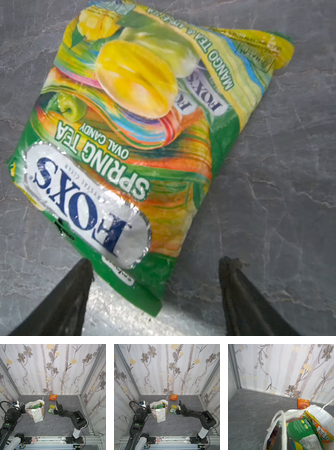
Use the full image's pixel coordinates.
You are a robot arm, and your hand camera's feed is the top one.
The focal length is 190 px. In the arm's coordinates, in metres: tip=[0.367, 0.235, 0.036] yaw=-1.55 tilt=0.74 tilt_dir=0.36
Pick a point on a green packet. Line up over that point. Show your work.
Green packet: at (124, 146)
Going straight down, the gripper lands at: (153, 267)
Error right in the picture ≈ -0.011 m
Error up in the picture ≈ 0.058 m
Picture right, in the arm's axes = (cos(yaw), sin(yaw)) = (cos(-1.55), sin(-1.55)) = (0.021, -1.000)
Picture up, in the arm's axes = (-sin(yaw), cos(yaw)) = (1.000, 0.021)
Move = error right × picture right + error up × picture up = -0.011 × (0.021, -1.000) + 0.058 × (1.000, 0.021) = (0.058, 0.012) m
Goal = tip + move = (0.367, 0.235) + (0.058, 0.012) = (0.425, 0.247) m
Length of the move = √(0.058² + 0.012²) = 0.059 m
Lined up already (within 0.02 m)? 0.059 ≥ 0.02, so no
